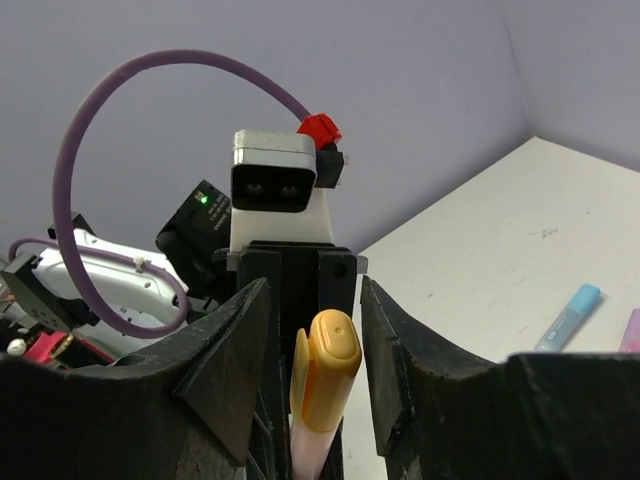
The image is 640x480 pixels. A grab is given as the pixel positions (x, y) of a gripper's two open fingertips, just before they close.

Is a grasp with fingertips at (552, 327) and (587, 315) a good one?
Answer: No

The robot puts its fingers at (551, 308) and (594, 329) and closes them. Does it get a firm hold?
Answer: Yes

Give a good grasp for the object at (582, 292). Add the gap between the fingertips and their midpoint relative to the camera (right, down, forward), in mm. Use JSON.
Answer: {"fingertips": [[554, 313], [586, 329]], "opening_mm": 45, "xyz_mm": [320, 110, 514]}

